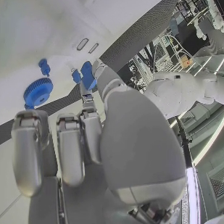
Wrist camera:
Operator: please estimate depth for the blue gear seen at <37, 91>
Robot: 14.1 cm or so.
Operator: Guess how far the spot at pixel <91, 31> is from the lens.
Robot: Approximately 13.1 cm.
Operator: How far back from the lens is the spot at pixel <40, 25>?
Robot: 6.9 cm or so.
Operator: Is the spot at pixel <153, 13> at less than 40 cm from the camera?
Robot: yes
Operator: farther from camera: the spot at pixel <127, 3> or the spot at pixel <32, 103>?
Robot: I'd go with the spot at pixel <32, 103>.
Operator: What's the range from the camera to the spot at pixel <67, 27>?
Robot: About 9.7 cm.
Operator: How far does the camera sit from the spot at pixel <58, 55>?
Robot: 13.0 cm, roughly.
Operator: If you stretched a string from the blue gear seen at <37, 91> straight to the spot at pixel <32, 103>, how long would it be?
Robot: The distance is about 2.6 cm.
